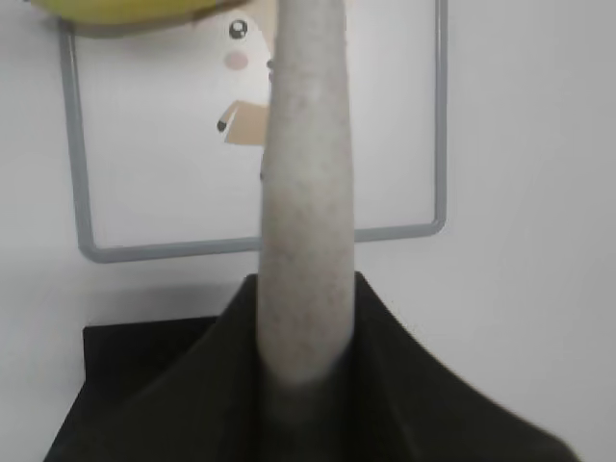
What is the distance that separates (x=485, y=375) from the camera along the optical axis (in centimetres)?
32.8

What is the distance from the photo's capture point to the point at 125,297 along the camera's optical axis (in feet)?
0.913

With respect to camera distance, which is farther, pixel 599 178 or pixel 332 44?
pixel 599 178

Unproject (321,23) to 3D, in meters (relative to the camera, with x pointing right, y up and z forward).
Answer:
(0.002, 0.036, 0.091)

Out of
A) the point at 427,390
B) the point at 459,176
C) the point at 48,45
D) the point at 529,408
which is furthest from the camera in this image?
the point at 529,408

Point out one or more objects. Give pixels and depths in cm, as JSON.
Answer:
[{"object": "handle", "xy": [306, 192], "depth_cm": 8.7}]

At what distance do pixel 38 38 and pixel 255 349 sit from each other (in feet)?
0.801

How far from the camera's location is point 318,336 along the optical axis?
87 millimetres

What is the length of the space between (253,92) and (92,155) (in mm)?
95

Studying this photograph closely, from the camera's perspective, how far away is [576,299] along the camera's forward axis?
0.335 m

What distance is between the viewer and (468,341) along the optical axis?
32.3cm

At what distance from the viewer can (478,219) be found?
12.35 inches

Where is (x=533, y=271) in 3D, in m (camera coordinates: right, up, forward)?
(0.153, -0.040, 0.325)

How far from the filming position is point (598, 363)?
0.344m

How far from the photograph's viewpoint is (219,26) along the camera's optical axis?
266 mm

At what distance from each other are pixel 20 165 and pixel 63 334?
0.322 ft

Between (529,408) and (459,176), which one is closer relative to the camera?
(459,176)

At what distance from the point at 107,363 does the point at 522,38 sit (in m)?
0.323
